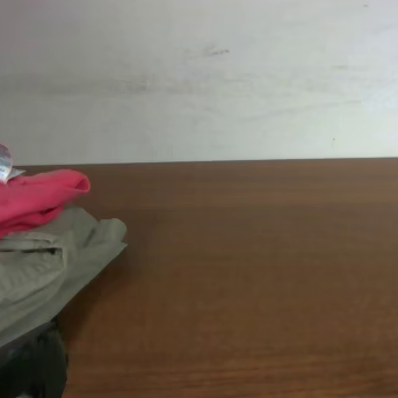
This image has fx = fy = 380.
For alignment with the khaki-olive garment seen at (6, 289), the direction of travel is left.
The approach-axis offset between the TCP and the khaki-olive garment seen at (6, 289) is 14.6 cm.
